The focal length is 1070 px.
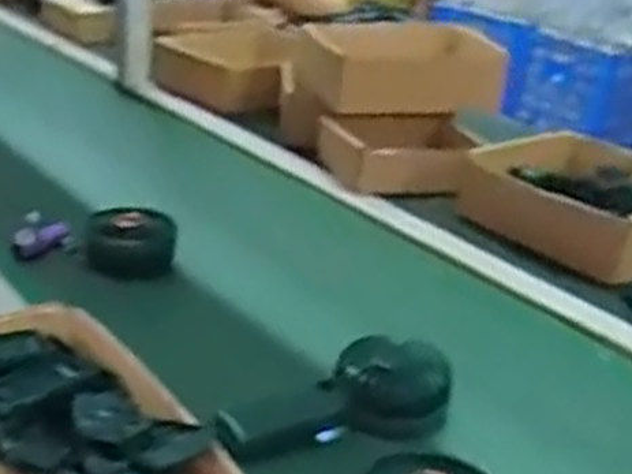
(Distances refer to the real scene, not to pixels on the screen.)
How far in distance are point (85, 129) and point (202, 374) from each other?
3.063 feet

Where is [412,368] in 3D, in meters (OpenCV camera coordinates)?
(0.070, 0.095, 0.779)

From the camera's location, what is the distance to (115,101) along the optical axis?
160.3 centimetres

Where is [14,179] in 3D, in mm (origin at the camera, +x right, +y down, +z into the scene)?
(-333, -64, 1169)

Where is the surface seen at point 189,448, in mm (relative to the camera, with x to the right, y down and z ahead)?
(-74, 123, 614)

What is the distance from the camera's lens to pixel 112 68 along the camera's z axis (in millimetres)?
1536

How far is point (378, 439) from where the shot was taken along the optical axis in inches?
30.30

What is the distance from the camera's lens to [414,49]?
1.273 m

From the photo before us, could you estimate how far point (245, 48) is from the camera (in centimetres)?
148.2

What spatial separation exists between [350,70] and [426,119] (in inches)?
4.73

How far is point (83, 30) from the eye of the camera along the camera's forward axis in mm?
1744

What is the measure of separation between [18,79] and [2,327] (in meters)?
1.074

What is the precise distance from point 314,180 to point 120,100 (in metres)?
0.439

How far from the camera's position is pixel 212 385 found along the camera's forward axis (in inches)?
31.85

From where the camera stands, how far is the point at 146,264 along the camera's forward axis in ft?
3.174

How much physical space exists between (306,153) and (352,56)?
4.98 inches

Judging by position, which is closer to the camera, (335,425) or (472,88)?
(335,425)

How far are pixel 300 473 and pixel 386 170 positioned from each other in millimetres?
512

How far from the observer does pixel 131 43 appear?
1508mm
